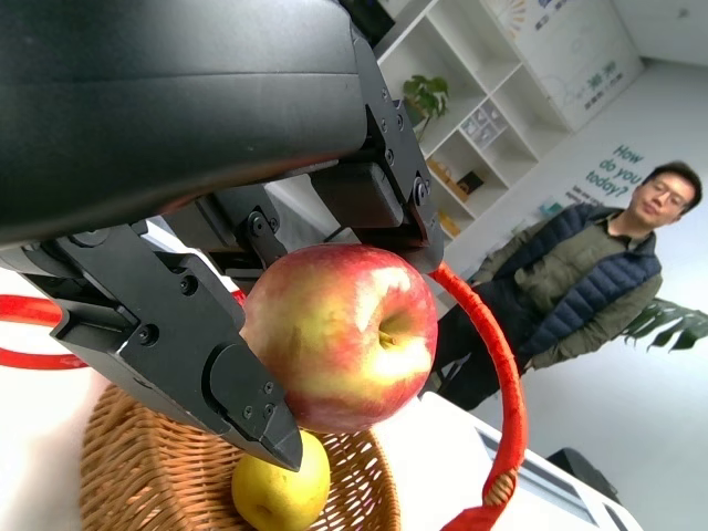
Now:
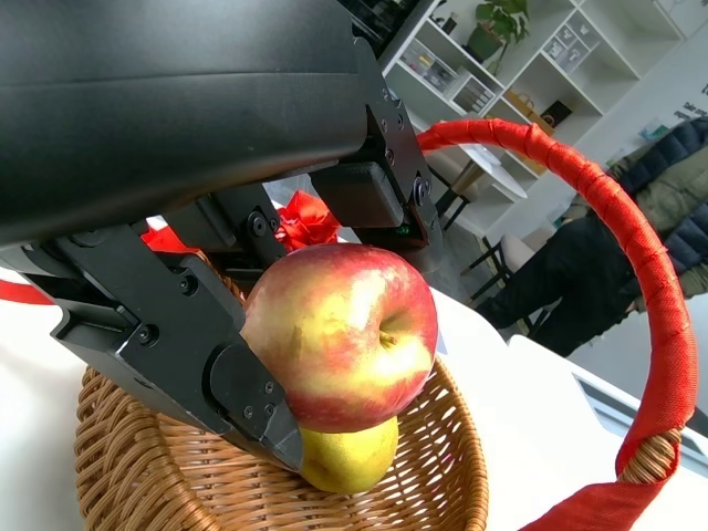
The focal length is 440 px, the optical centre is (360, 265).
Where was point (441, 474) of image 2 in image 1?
[364, 515]
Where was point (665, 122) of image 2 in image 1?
[558, 200]
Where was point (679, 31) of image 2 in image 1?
[569, 126]
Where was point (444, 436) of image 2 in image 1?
[366, 483]
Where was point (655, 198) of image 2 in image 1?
[548, 269]
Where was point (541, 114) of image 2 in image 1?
[457, 182]
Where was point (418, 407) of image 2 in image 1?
[346, 459]
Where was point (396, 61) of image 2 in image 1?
hidden
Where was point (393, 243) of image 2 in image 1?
moved
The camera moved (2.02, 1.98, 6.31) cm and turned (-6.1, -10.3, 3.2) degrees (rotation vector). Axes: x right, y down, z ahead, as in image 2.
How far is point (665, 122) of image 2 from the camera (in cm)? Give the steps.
Same point in image 1: (558, 200)
Lens distortion: small
Without the rotation = (558, 200) rotated by (6.1, 10.3, -3.2) degrees = (663, 126)
Parallax in y = 126 − 122 = 4 px, too small to triangulate
Estimated depth ≈ 298.3 cm
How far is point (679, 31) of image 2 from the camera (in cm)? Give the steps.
Same point in image 1: (569, 126)
Lens distortion: small
Without the rotation = (569, 126) rotated by (6.1, 10.3, -3.2) degrees = (678, 37)
Parallax in y = 37 − 31 = 6 px, too small to triangulate
Estimated depth ≈ 305.7 cm
